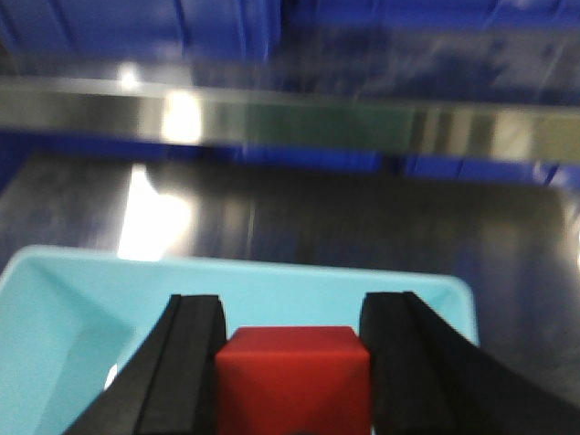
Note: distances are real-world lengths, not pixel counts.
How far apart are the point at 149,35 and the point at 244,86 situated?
0.418 feet

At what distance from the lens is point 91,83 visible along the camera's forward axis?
0.451 metres

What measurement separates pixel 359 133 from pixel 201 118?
0.157 m

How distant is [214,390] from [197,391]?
0.016 meters

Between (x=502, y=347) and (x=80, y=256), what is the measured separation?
328 mm

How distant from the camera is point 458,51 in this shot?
0.479 m

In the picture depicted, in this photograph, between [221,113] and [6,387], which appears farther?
[221,113]

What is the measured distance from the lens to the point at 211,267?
0.308 metres

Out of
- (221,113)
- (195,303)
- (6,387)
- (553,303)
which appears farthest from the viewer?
(221,113)

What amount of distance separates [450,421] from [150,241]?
16.42 inches

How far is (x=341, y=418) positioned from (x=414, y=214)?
0.377 metres

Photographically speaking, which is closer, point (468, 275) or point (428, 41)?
point (468, 275)

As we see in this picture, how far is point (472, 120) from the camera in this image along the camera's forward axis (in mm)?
405

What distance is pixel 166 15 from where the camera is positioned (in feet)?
1.483

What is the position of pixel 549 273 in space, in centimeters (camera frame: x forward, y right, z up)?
(40.3, 22.8, -4.9)

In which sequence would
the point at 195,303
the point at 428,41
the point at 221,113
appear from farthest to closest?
1. the point at 428,41
2. the point at 221,113
3. the point at 195,303

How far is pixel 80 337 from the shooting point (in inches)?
15.02

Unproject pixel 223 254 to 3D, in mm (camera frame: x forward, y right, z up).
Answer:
(440, -65, -36)

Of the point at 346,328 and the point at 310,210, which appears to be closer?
the point at 346,328

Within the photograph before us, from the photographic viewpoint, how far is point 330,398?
0.318 ft

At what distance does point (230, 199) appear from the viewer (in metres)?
0.483

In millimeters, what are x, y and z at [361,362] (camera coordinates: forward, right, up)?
(96, 15, -30)

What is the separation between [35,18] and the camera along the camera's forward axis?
474 mm
